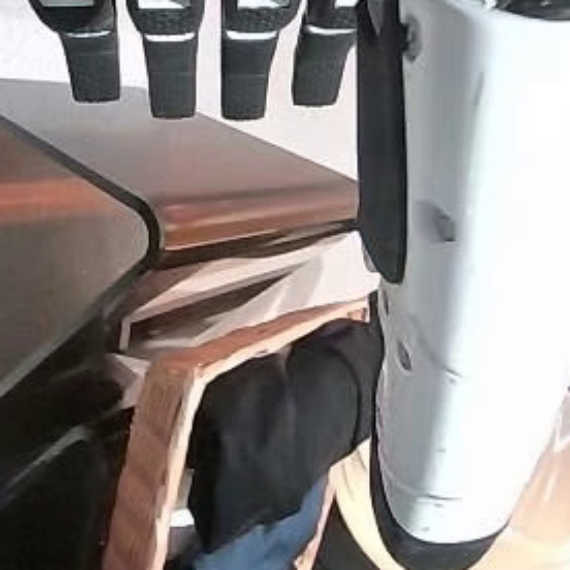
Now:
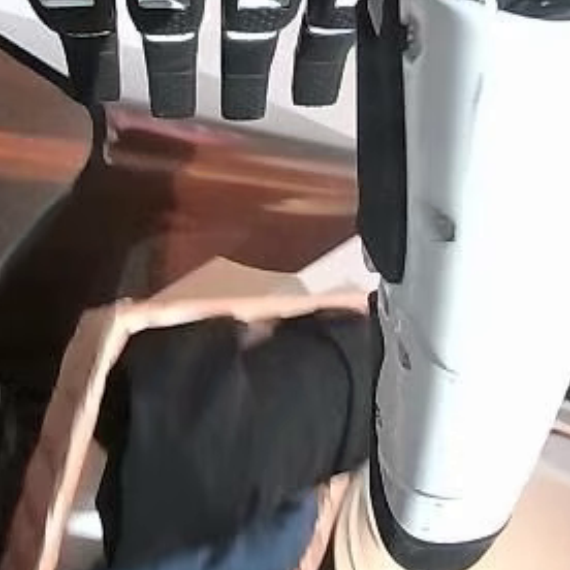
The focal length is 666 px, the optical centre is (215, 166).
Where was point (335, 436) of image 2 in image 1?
[353, 424]
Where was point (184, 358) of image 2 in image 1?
[248, 398]
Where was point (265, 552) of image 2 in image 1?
[304, 512]
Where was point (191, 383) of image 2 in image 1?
[257, 415]
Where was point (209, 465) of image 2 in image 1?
[277, 470]
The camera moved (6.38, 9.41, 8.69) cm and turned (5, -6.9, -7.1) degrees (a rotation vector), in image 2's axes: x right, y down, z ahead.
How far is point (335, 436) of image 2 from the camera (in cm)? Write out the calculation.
In image 1: (353, 424)
Lens distortion: small
With the camera's turn undone = (353, 424) rotated by (-5, 6.9, 7.1) degrees = (407, 524)
Parallax in y = 524 − 436 = 88 px
Pixels from centre = 524 − 166 = 358 px
Depth = (focal length × move down − pixels from centre × move ahead) ÷ parallax = (666 × 9.41 − 358 × 8.69) ÷ 88 = (6267.06 − 3111.02) ÷ 88 = 3156.04 ÷ 88 = 35.9 cm
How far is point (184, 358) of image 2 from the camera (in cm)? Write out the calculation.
In image 1: (248, 398)
Lens distortion: small
With the camera's turn undone = (248, 398) rotated by (-5, 6.9, 7.1) degrees = (298, 476)
Parallax in y = 476 − 358 = 118 px
Pixels from centre = 476 − 166 = 310 px
Depth = (focal length × move down − pixels from centre × move ahead) ÷ parallax = (666 × 9.41 − 310 × 8.69) ÷ 118 = (6267.06 − 2693.9) ÷ 118 = 3573.16 ÷ 118 = 30.3 cm
